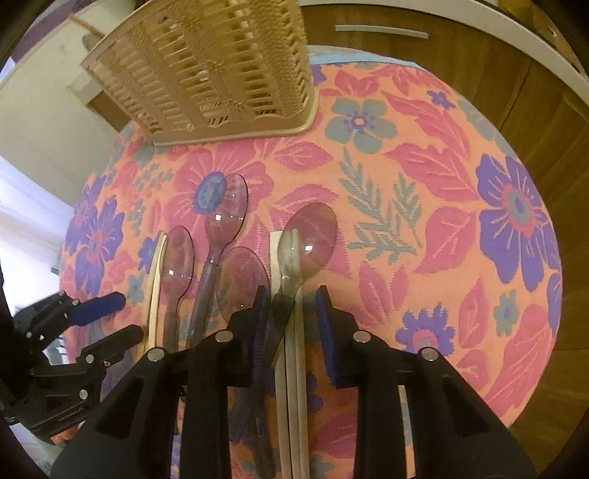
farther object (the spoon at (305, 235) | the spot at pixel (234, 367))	spoon at (305, 235)
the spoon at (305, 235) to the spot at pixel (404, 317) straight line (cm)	8
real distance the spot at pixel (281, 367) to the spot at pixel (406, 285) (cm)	9
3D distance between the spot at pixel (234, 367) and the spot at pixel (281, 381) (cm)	7
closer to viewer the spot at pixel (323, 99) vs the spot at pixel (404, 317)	spot at pixel (404, 317)
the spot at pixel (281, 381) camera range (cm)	12
